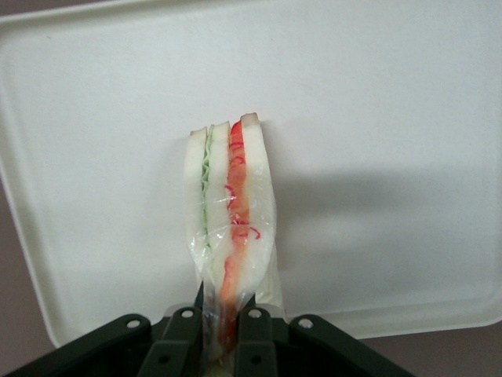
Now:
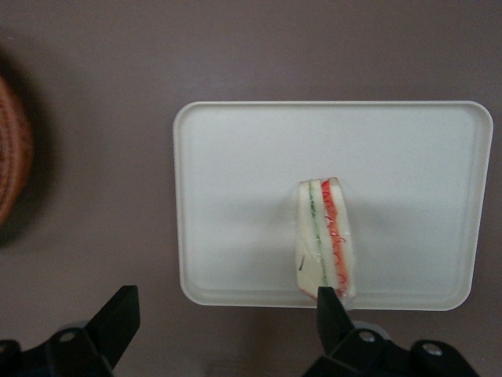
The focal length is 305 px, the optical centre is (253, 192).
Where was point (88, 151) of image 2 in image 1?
out of view
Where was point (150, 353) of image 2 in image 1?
out of view
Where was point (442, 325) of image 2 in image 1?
[483, 347]
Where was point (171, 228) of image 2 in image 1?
[21, 248]
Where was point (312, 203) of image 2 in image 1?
[206, 165]
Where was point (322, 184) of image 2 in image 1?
[231, 129]
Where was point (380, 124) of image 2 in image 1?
[335, 18]
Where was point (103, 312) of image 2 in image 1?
on the gripper
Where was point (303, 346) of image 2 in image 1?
out of view
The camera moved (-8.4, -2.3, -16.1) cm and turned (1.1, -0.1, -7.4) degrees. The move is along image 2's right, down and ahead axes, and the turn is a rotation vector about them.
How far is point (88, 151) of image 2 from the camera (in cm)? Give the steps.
Same point in image 1: out of view, so can't triangulate
Depth ≈ 39.4 cm
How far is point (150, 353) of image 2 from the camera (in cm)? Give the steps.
Same point in image 1: out of view, so can't triangulate
Depth ≈ 44.2 cm
